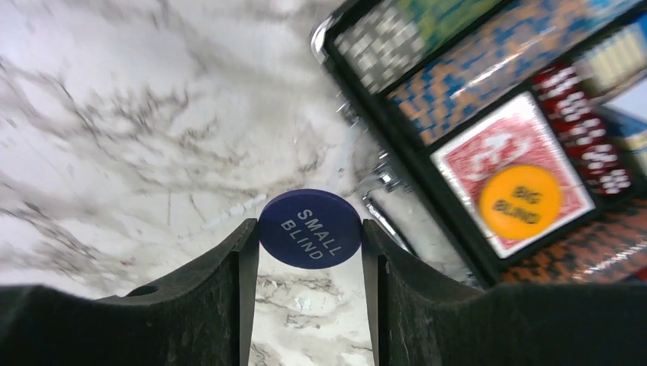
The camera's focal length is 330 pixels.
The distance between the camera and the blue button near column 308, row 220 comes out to 144 millimeters.
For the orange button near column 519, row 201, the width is 48 millimeters.
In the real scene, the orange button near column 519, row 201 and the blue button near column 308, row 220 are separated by 139 millimeters, point to point.
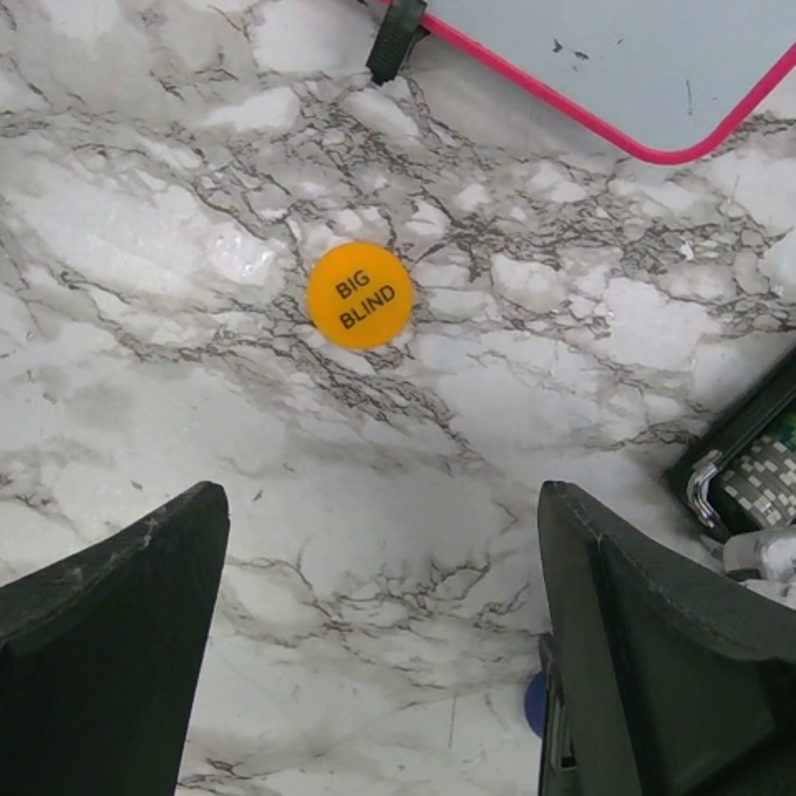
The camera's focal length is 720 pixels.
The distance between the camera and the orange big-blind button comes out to 330 millimeters.
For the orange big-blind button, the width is 48 millimeters.
